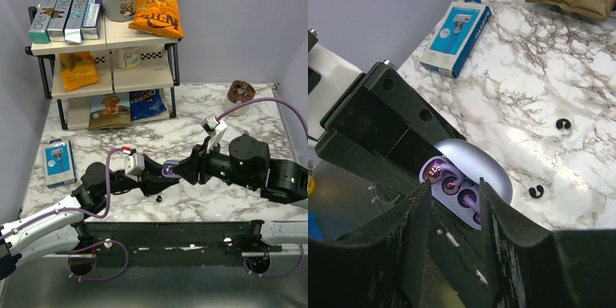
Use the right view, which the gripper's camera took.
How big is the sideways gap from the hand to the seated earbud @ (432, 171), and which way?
left: 17 mm
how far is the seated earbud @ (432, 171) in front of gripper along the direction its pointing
26 mm
